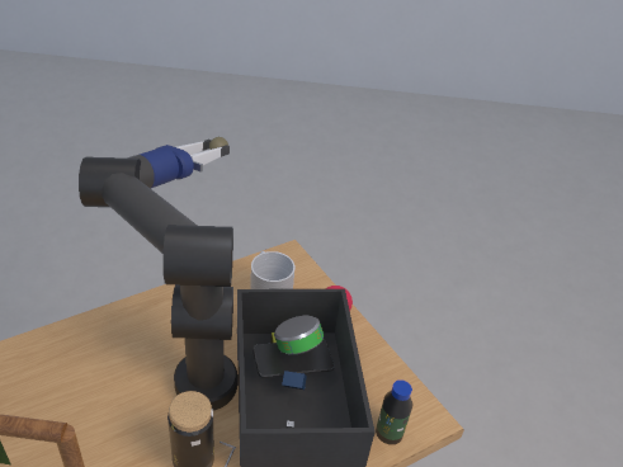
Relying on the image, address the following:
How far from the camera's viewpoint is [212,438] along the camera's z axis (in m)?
0.969

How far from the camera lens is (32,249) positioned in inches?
94.22

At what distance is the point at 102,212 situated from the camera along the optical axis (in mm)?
2602

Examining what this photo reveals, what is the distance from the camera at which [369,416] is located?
0.985m

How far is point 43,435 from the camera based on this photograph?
668 millimetres

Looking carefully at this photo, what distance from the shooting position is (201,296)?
921 mm

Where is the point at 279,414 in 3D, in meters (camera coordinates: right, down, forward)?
(-0.058, 0.315, 1.106)

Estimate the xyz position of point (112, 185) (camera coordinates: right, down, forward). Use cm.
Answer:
(-32.9, -7.8, 101.0)

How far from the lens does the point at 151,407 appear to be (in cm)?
109.0

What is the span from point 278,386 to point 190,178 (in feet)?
6.029

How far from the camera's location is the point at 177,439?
36.75 inches

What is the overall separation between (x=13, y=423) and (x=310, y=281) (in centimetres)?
78.0

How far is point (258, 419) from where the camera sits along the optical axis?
3.587 ft

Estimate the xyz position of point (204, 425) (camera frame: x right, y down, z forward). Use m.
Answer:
(-0.159, 0.285, 0.926)
